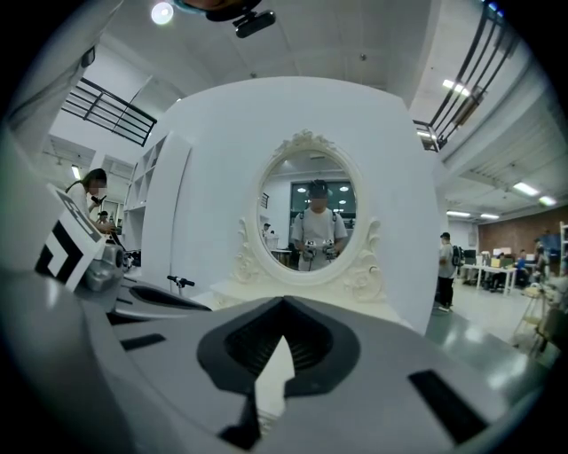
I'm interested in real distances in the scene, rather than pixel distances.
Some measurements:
Going straight from the spot at pixel (351, 306) to the spot at pixel (206, 134) covers 1499 millimetres.
The distance from the camera to the spot at pixel (265, 222) is 640 millimetres.
From the camera's viewpoint, the closer of the spot at pixel (355, 223) and the spot at pixel (203, 233) is the spot at pixel (355, 223).
The estimated depth of the spot at pixel (206, 134) from the camera is 893 millimetres.
Taking depth into account, the spot at pixel (384, 132) and the spot at pixel (319, 106) are 384 millimetres apart.
The depth offset of the spot at pixel (384, 132) relative to the spot at pixel (351, 306) is 74 millimetres.
Going straight from the spot at pixel (203, 233) to the spot at pixel (355, 223) covers 825 millimetres.
